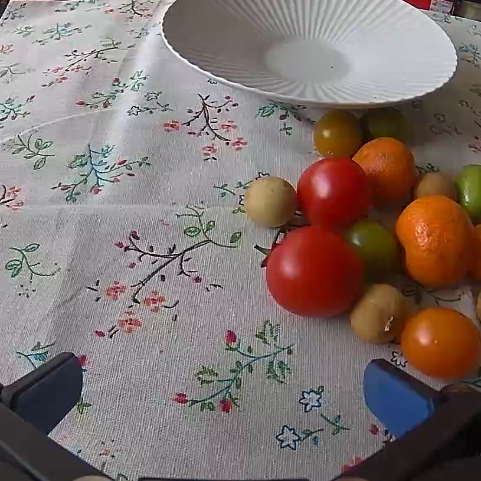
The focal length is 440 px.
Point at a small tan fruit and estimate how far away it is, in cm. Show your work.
Pixel: (267, 202)
Edges: (244, 202), (295, 202)
Size in the image = 295 - 244 = 51 px
Actual size ≈ 2.5 cm
Depth = focal length × actual size / size in the image = 440 × 2.5 / 51 = 21.6 cm
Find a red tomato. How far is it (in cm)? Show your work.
Pixel: (313, 271)
Edges: (265, 271), (362, 271)
Size in the image = 362 - 265 = 97 px
Actual size ≈ 4.1 cm
Depth = focal length × actual size / size in the image = 440 × 4.1 / 97 = 18.6 cm
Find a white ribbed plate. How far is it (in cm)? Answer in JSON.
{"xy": [306, 39], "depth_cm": 31.8}
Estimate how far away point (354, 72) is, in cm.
29.0
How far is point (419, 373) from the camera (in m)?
0.17
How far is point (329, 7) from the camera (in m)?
0.32
